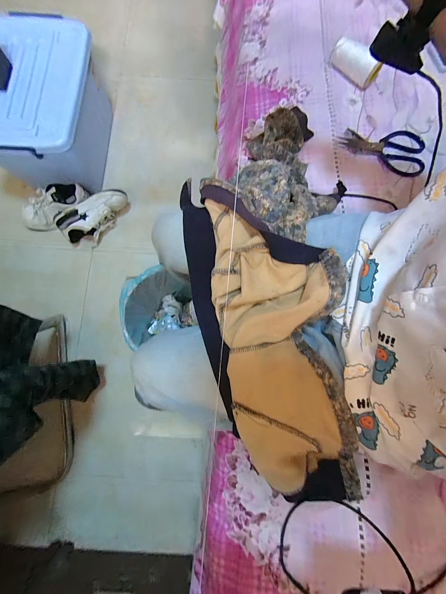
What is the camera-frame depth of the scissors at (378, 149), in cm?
56.6
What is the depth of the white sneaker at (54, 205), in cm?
95.0
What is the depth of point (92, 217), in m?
0.90
